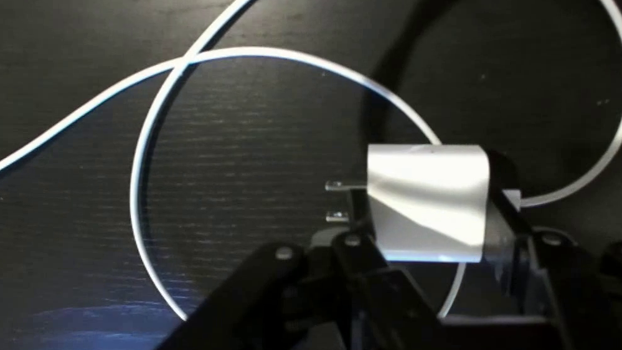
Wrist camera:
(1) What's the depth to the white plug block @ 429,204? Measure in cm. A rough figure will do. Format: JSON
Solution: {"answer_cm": 16}
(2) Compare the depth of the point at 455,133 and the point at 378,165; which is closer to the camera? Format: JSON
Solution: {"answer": "point at 378,165"}
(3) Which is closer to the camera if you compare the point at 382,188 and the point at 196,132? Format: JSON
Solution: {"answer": "point at 382,188"}
